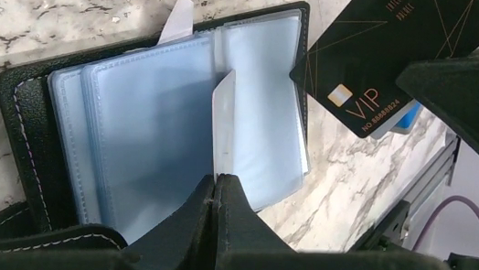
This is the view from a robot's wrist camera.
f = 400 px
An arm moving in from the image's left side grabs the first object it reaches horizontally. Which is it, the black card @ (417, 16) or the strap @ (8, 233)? the strap
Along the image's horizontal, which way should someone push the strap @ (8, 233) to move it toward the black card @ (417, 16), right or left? right
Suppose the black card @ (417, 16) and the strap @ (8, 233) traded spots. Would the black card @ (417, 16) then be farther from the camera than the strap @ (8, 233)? no
